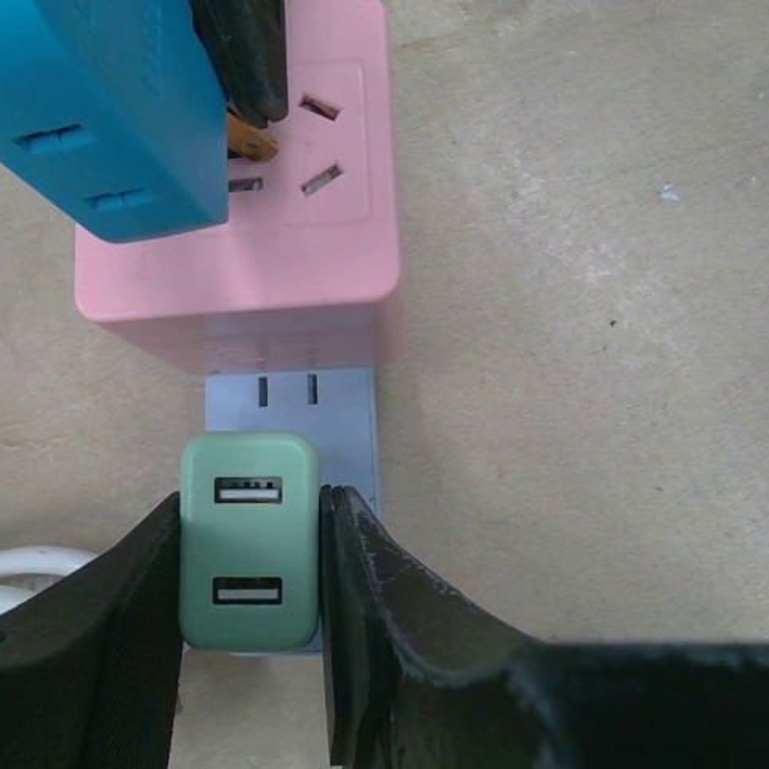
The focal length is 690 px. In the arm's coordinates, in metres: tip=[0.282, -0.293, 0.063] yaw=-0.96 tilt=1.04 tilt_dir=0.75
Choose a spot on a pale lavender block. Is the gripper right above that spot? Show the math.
Pale lavender block: pixel (346, 420)
Where the gripper would land: (267, 503)
Gap right in the image ≈ 0.014 m
Gap up in the image ≈ 0.020 m
Image right, in the arm's axes = (cos(yaw), sin(yaw)) = (cos(-0.96), sin(-0.96)) = (0.574, -0.819)
Image up, in the arm's axes = (-sin(yaw), cos(yaw)) = (0.819, 0.574)
Move = gap right × image right + gap up × image up = 0.014 × (0.574, -0.819) + 0.020 × (0.819, 0.574) = (0.024, 0.000) m
Goal = tip + move = (0.282, -0.293) + (0.024, 0.000) = (0.306, -0.293) m
Distance to move = √(0.024² + 0.000²) = 0.024 m
Lined up (within 0.02 m)? 0.024 ≥ 0.02, so no
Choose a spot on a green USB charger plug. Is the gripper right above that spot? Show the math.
Green USB charger plug: pixel (250, 542)
Where the gripper would land: (267, 503)
Gap right in the image ≈ 0.004 m
Gap up in the image ≈ -0.008 m
Image right, in the arm's axes = (cos(yaw), sin(yaw)) = (cos(-0.96), sin(-0.96)) = (0.574, -0.819)
Image up, in the arm's axes = (-sin(yaw), cos(yaw)) = (0.819, 0.574)
Move = gap right × image right + gap up × image up = 0.004 × (0.574, -0.819) + (-0.008) × (0.819, 0.574) = (-0.004, -0.008) m
Goal = tip + move = (0.282, -0.293) + (-0.004, -0.008) = (0.278, -0.301) m
Distance to move = √((-0.004)² + (-0.008)²) = 0.009 m
Lined up (within 0.02 m)? 0.009 < 0.02, so yes
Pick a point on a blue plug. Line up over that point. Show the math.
Blue plug: pixel (64, 98)
Where the gripper would land: (267, 503)
Gap right in the image ≈ 0.007 m (as if seen from straight overhead; perspective puts the point's pixel left of the landing spot)
Gap up in the image ≈ 0.036 m
Image right, in the arm's axes = (cos(yaw), sin(yaw)) = (cos(-0.96), sin(-0.96)) = (0.574, -0.819)
Image up, in the arm's axes = (-sin(yaw), cos(yaw)) = (0.819, 0.574)
Move = gap right × image right + gap up × image up = 0.007 × (0.574, -0.819) + 0.036 × (0.819, 0.574) = (0.034, 0.015) m
Goal = tip + move = (0.282, -0.293) + (0.034, 0.015) = (0.316, -0.278) m
Distance to move = √(0.034² + 0.015²) = 0.037 m
Lined up already (within 0.02 m)? 0.037 ≥ 0.02, so no
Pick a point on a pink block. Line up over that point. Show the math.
Pink block: pixel (295, 265)
Where the gripper would land: (267, 503)
Gap right in the image ≈ 0.015 m
Gap up in the image ≈ 0.039 m
Image right, in the arm's axes = (cos(yaw), sin(yaw)) = (cos(-0.96), sin(-0.96)) = (0.574, -0.819)
Image up, in the arm's axes = (-sin(yaw), cos(yaw)) = (0.819, 0.574)
Move = gap right × image right + gap up × image up = 0.015 × (0.574, -0.819) + 0.039 × (0.819, 0.574) = (0.041, 0.010) m
Goal = tip + move = (0.282, -0.293) + (0.041, 0.010) = (0.323, -0.283) m
Distance to move = √(0.041² + 0.010²) = 0.042 m
Lined up already (within 0.02 m)? 0.042 ≥ 0.02, so no
